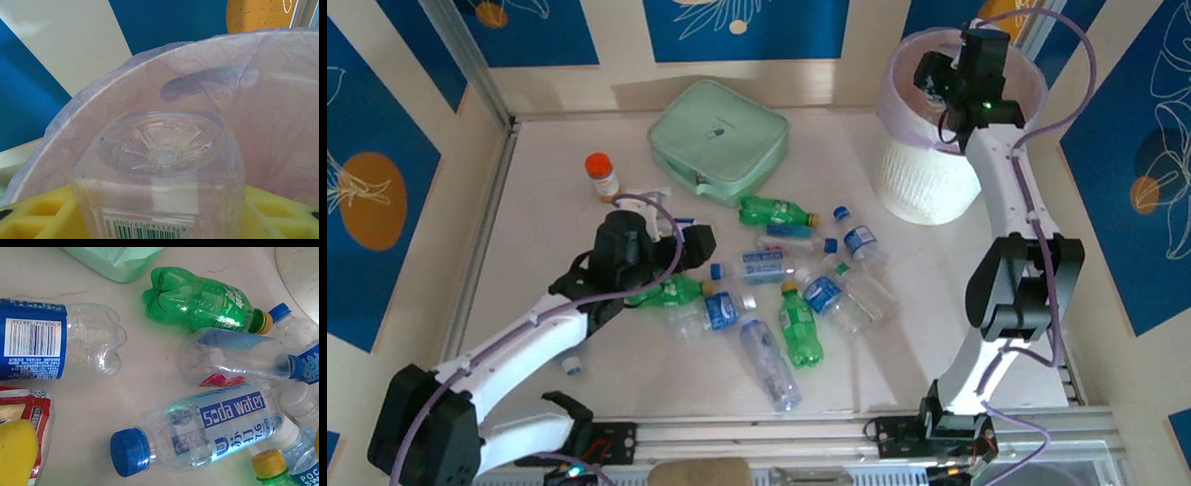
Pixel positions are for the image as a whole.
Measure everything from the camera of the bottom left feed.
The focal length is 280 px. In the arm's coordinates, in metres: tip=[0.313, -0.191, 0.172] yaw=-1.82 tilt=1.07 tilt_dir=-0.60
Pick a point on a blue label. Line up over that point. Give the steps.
Blue label: pixel (28, 338)
Where the gripper would land: (67, 466)
Gap right in the image: about -0.050 m
Gap up in the image: about 0.069 m
Image right, in the arm's axes = (cos(yaw), sin(yaw)) = (cos(-1.82), sin(-1.82)) = (-0.247, -0.969)
Image up, in the arm's axes = (-sin(yaw), cos(yaw)) = (0.969, -0.247)
Move = gap right * image right + gap up * image up = -0.050 * (-0.247, -0.969) + 0.069 * (0.969, -0.247) = (0.079, 0.031) m
New position = tip + move = (0.313, -0.191) + (0.079, 0.031) = (0.392, -0.160) m
Length of the move = sqrt(0.079^2 + 0.031^2) = 0.085 m
Lined up to begin with (within 0.02 m)? 0.085 >= 0.02, so no
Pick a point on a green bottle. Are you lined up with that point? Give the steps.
Green bottle: pixel (202, 302)
Where the gripper would land: (67, 466)
Gap right in the image: about 0.093 m
Gap up in the image: about 0.148 m
Image right, in the arm's axes = (cos(yaw), sin(yaw)) = (cos(-1.82), sin(-1.82)) = (-0.247, -0.969)
Image up, in the arm's axes = (-sin(yaw), cos(yaw)) = (0.969, -0.247)
Move = gap right * image right + gap up * image up = 0.093 * (-0.247, -0.969) + 0.148 * (0.969, -0.247) = (0.120, -0.127) m
New position = tip + move = (0.313, -0.191) + (0.120, -0.127) = (0.433, -0.318) m
Length of the move = sqrt(0.120^2 + (-0.127)^2) = 0.175 m
Lined up (within 0.02 m)? 0.175 >= 0.02, so no
